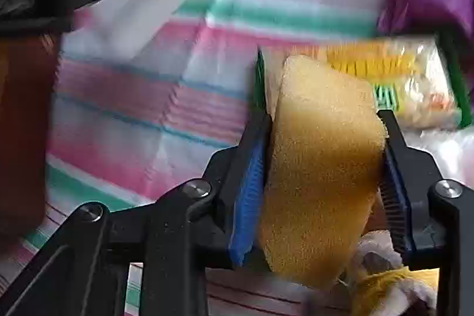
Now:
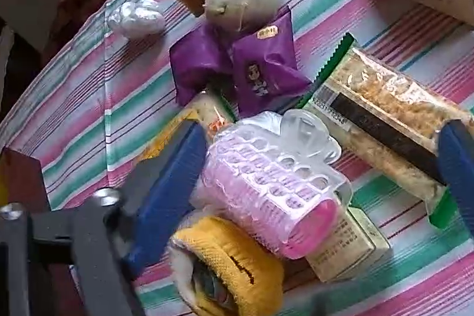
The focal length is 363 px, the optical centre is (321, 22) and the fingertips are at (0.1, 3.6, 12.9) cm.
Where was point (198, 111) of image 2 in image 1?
[418, 61]
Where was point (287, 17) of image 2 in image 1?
out of view
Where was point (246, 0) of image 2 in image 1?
out of view
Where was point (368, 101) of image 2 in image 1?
out of view
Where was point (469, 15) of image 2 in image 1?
out of view
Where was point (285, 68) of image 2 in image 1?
out of view
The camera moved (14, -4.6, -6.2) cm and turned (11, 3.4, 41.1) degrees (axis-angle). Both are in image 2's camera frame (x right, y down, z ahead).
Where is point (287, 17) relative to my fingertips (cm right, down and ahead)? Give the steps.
In image 1: out of view, so can't triangulate
Estimated depth ~ 24.5 cm
Right of the camera = (x - centre x) * depth / focal length = (287 - 321) * 24.5 / 363 = -2.3 cm
Down from the camera = (y - centre y) * depth / focal length = (17 - 22) * 24.5 / 363 = -0.3 cm
Offset = (right, down, depth) - fingertips = (-2.3, -0.3, 24.5) - (0.1, 3.6, 12.9) = (-2.4, -3.9, 11.6) cm
If I closed now, would that point be between the fingertips? no
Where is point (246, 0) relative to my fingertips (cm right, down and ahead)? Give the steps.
In image 1: out of view, so can't triangulate
Estimated depth ~ 25.4 cm
Right of the camera = (x - centre x) * depth / focal length = (246 - 321) * 25.4 / 363 = -5.2 cm
Down from the camera = (y - centre y) * depth / focal length = (0 - 22) * 25.4 / 363 = -1.5 cm
Offset = (right, down, depth) - fingertips = (-5.2, -1.5, 25.4) - (0.1, 3.6, 12.9) = (-5.3, -5.1, 12.5) cm
If I closed now, would that point be between the fingertips? no
